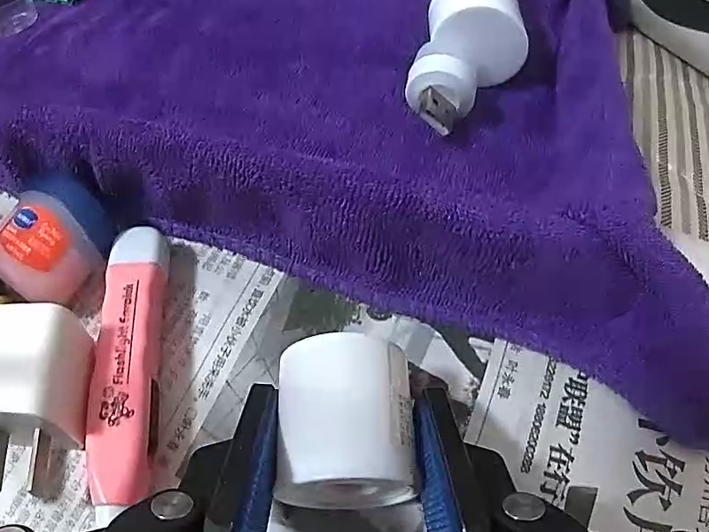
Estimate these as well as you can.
Query: After turning this image a quarter turn clockwise, is the white plug adapter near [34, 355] below or above the white roll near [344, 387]?
(A) below
(B) above
Result: B
Query: If someone pokes the right side of the white plug adapter from the camera's perspective, does it slide closer or farther with respect to the white roll?
(A) closer
(B) farther
Result: B
